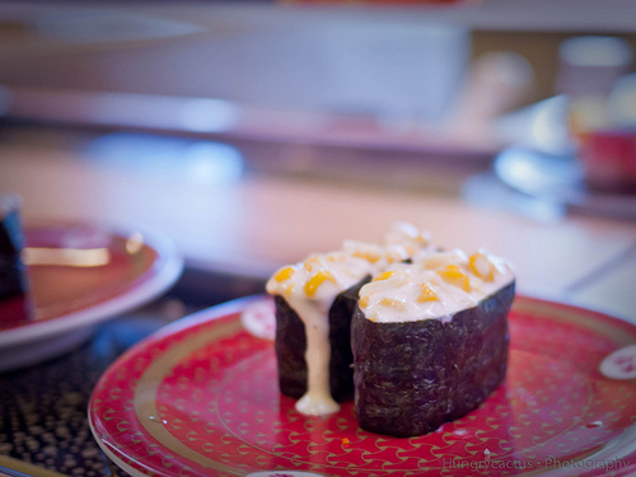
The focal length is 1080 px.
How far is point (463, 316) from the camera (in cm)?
26.2
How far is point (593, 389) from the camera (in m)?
0.28
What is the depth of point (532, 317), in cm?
31.8
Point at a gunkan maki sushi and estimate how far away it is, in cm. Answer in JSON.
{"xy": [430, 341], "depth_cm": 25.7}
